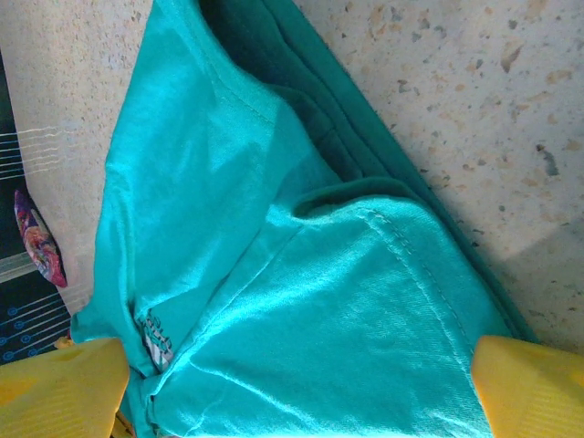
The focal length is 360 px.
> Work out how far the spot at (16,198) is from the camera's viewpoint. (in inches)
Approx. 24.5 in
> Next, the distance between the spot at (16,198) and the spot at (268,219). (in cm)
Approx. 67.3 cm
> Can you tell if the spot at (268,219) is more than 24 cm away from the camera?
No
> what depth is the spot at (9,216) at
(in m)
Approx. 0.719 m
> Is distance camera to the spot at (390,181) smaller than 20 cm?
Yes
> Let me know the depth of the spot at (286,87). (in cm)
Approx. 11.9 cm
